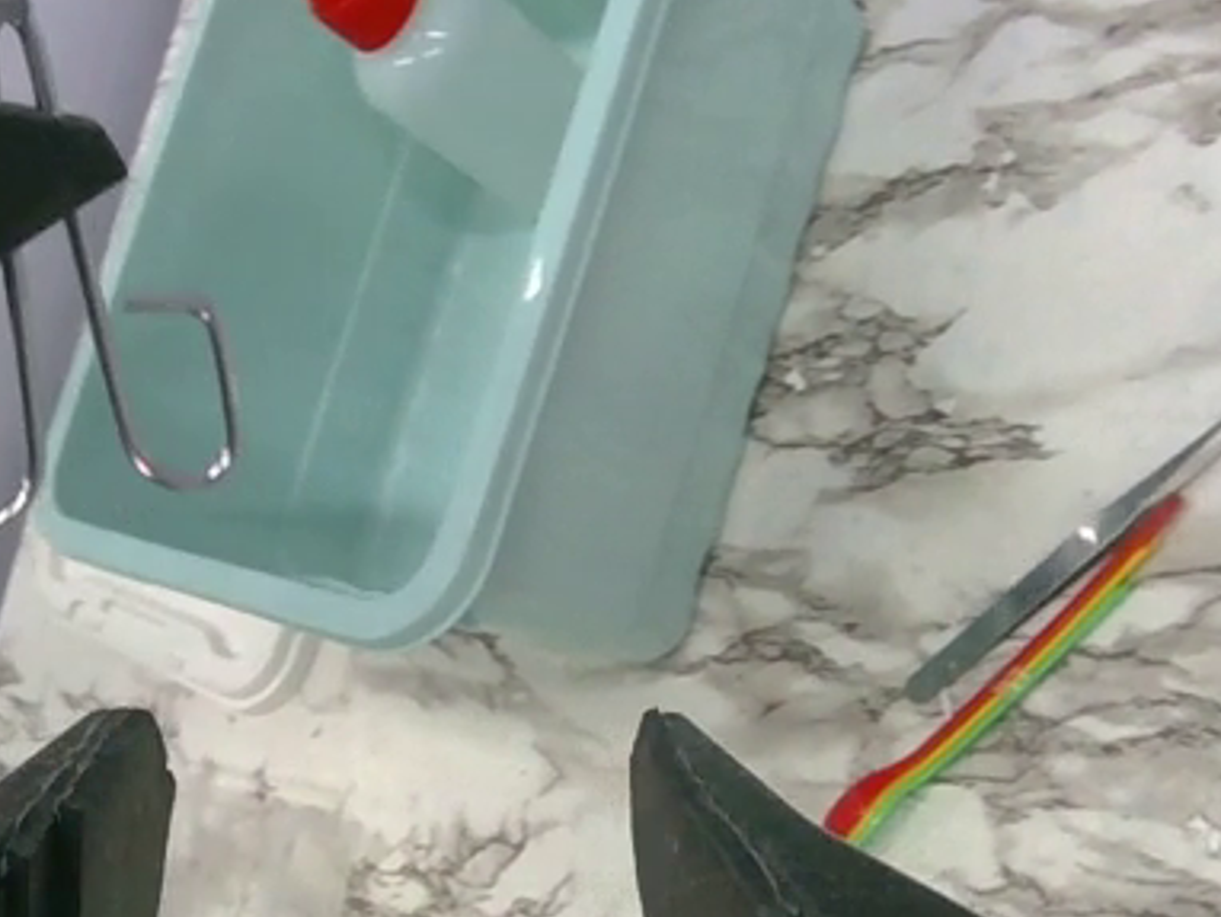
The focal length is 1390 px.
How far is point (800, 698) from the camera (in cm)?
43.8
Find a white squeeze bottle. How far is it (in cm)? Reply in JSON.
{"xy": [468, 78], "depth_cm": 48.6}
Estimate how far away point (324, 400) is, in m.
0.561
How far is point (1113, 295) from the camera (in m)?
0.405
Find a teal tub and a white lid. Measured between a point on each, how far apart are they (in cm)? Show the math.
Teal tub: pixel (551, 359), depth ~ 35.7 cm
White lid: pixel (193, 640), depth ~ 62.7 cm
Offset across the image ~ 16.5 cm
Depth offset = 62.7 - 35.7 = 27.0 cm
Distance = sqrt(offset across the image**2 + depth offset**2) = sqrt(16.5**2 + 27.0**2) = 31.6 cm
